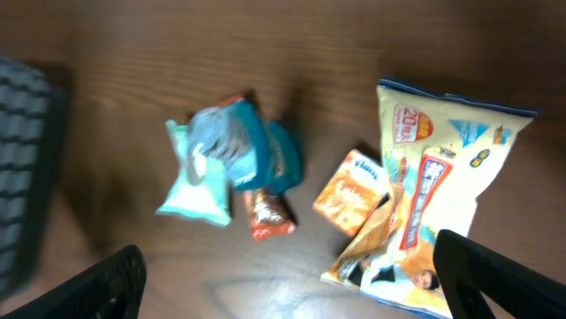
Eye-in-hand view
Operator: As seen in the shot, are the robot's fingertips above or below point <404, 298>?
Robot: above
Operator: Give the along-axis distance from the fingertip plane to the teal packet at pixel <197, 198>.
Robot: 206 millimetres
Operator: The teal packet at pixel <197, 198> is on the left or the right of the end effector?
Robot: left
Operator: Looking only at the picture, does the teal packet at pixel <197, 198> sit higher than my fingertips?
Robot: yes
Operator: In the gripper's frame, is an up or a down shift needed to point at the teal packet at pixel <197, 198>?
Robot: down
